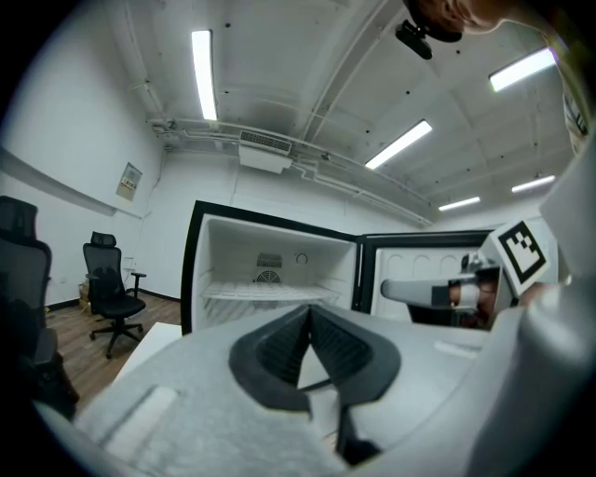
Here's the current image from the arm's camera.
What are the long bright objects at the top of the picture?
They are strip lights on the ceiling.
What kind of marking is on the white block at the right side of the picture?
It has a black and white square pattern, like a fiducial marker.
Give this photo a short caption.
Gripper facing an open mini fridge
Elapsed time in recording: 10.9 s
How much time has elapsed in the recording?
10.9 s
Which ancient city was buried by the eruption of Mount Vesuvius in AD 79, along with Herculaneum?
Pompeii
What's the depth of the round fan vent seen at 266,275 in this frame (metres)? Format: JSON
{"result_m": 0.45}
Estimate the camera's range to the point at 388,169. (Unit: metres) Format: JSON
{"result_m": 3.01}
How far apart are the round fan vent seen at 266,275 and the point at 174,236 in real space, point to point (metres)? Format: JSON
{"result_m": 2.83}
